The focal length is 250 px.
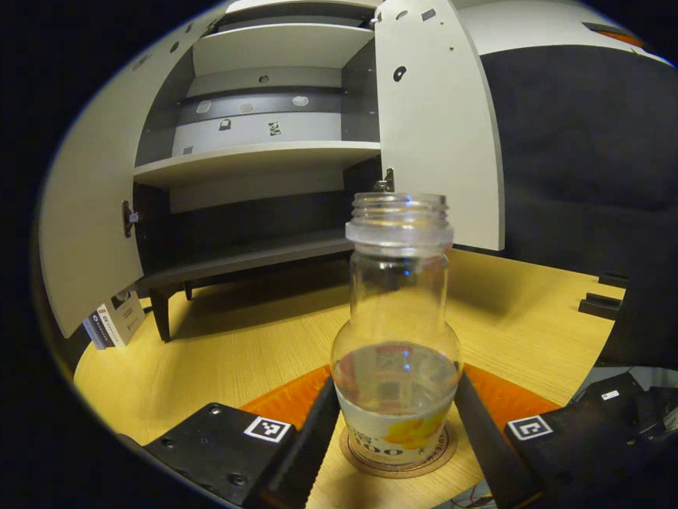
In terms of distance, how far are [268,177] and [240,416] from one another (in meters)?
0.59

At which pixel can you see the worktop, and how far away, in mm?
(228,349), 315 mm

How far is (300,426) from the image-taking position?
0.08 meters

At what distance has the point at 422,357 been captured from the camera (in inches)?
3.46

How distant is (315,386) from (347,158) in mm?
468

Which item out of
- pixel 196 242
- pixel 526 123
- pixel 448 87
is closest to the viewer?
pixel 448 87

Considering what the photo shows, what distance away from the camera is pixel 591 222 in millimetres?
588

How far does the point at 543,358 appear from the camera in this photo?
181 millimetres

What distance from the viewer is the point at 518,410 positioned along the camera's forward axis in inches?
2.44

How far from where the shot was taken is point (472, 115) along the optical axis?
0.662ft

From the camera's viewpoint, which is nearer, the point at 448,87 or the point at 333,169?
the point at 448,87

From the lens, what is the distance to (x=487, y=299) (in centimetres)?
35.8

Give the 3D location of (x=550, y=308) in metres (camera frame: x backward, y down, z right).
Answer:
(-0.273, 0.099, 0.327)

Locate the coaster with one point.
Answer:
(400,471)

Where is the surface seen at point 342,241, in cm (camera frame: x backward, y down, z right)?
(-41.3, -2.6, 0.5)

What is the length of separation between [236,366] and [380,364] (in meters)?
0.27

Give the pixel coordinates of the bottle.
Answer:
(397, 334)

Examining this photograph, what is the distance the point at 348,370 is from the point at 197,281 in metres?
0.65

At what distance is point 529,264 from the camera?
1.580 ft

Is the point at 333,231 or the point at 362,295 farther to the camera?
the point at 333,231
